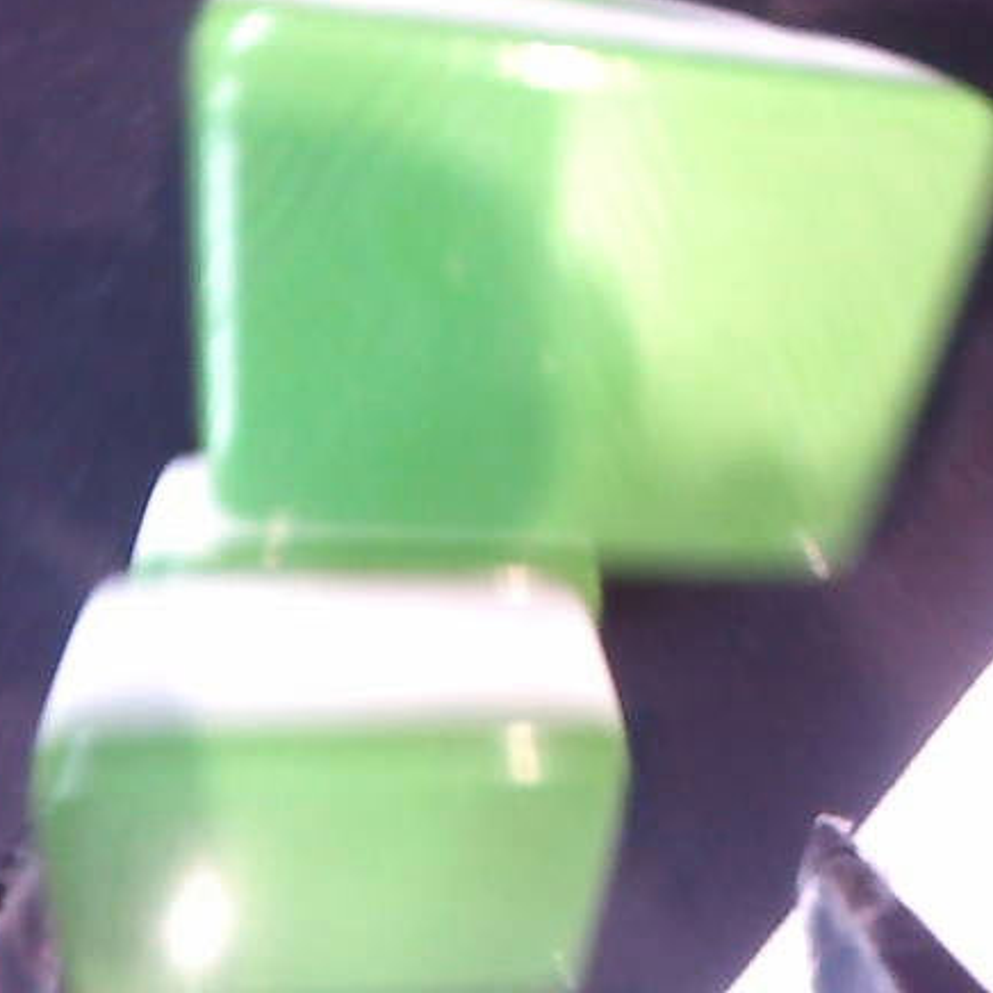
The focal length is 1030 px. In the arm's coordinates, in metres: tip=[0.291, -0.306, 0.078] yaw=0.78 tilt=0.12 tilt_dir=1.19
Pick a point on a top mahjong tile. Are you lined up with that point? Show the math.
Top mahjong tile: pixel (333, 846)
Where the gripper would land: (430, 863)
Error right in the picture ≈ -0.008 m
Error up in the picture ≈ 0.012 m
Picture right, in the arm's axes = (cos(yaw), sin(yaw)) = (cos(0.78), sin(0.78)) = (0.711, 0.703)
Picture up, in the arm's axes = (-sin(yaw), cos(yaw)) = (-0.703, 0.711)
Move = error right * picture right + error up * picture up = -0.008 * (0.711, 0.703) + 0.012 * (-0.703, 0.711) = (-0.014, 0.003) m
New position = tip + move = (0.291, -0.306) + (-0.014, 0.003) = (0.277, -0.303) m
Length of the move = sqrt((-0.014)^2 + 0.003^2) = 0.014 m
Lined up (within 0.02 m)? 0.014 < 0.02, so yes
